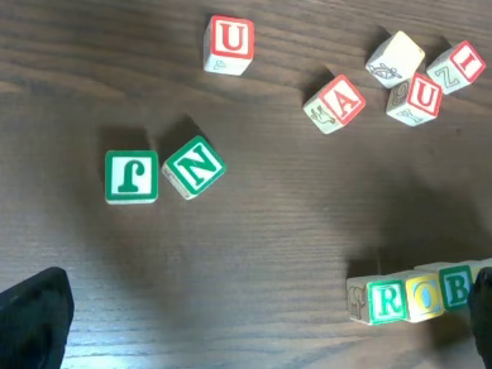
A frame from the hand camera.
Splitting the image with a vertical line between the red-lettered cube at (229, 41) and the green block at (130, 166), is the green block at (130, 166) in the right or left part?
Answer: left
The arm sets a ruler down so it separates the red-lettered cube at (229, 41) from the green block at (130, 166). Which side of the ruler is the green block at (130, 166) on in the image, left or right?
Answer: left
After a quarter turn clockwise of the image, which of the green block at (130, 166) or the red-lettered cube at (229, 41) lies closer to the right edge?
Answer: the red-lettered cube
